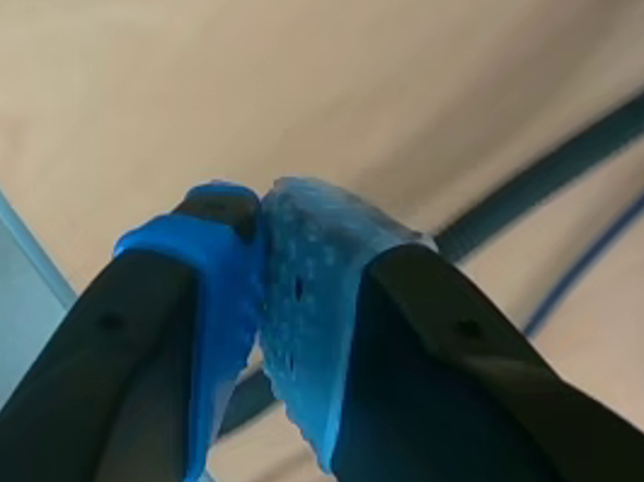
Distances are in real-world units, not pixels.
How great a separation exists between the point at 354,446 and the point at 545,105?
0.254m

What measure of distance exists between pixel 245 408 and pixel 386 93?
0.403ft

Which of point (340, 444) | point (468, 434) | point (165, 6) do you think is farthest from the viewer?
point (165, 6)

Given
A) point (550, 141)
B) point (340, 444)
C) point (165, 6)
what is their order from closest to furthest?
1. point (340, 444)
2. point (165, 6)
3. point (550, 141)

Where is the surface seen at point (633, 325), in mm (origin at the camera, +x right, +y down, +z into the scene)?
(113, 31, 374)

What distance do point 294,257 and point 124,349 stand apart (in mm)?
38

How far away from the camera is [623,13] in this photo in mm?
340

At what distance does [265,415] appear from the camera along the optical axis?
13.87 inches

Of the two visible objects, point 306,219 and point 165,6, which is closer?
point 306,219

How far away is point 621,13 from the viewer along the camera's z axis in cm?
34.0

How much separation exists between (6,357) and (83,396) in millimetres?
1061

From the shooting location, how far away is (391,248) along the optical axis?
111mm

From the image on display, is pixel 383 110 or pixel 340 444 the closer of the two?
pixel 340 444

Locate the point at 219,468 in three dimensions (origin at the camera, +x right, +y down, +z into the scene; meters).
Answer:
(-0.041, 0.089, 0.375)

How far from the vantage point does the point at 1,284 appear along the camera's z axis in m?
1.051

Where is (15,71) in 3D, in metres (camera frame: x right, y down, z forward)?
(-0.107, -0.059, 0.321)

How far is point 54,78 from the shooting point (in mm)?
323

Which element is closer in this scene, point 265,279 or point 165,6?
point 265,279

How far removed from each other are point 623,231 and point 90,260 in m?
0.192

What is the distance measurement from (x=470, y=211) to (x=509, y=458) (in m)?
0.260

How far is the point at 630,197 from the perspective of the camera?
0.359 meters

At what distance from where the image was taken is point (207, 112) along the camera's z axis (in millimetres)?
333

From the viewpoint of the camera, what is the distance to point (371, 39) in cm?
33.2
